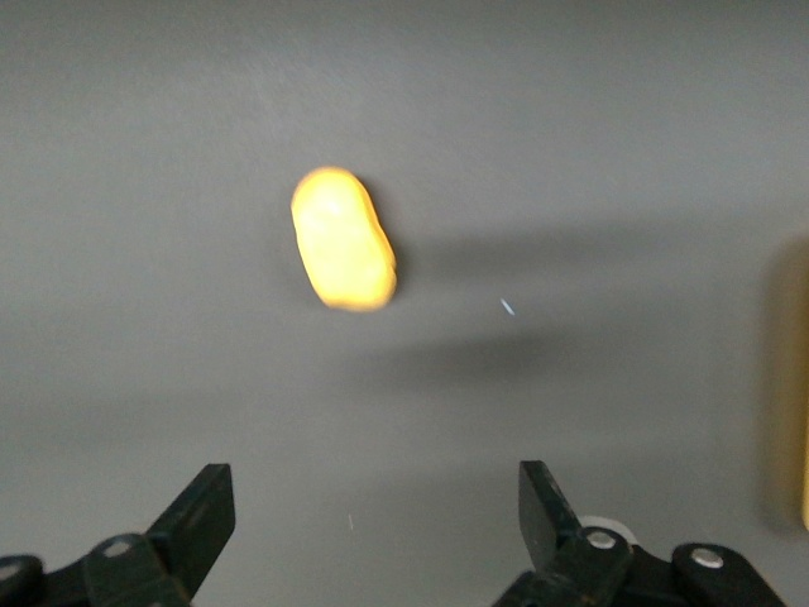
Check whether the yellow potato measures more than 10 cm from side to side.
no
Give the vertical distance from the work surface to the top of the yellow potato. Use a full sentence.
The top of the yellow potato is 4.7 cm above the work surface.
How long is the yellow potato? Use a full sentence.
Based on the photo, the length of the yellow potato is estimated at 9.2 cm.
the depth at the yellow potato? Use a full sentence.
The z-distance from the camera to the yellow potato is 30.0 cm.
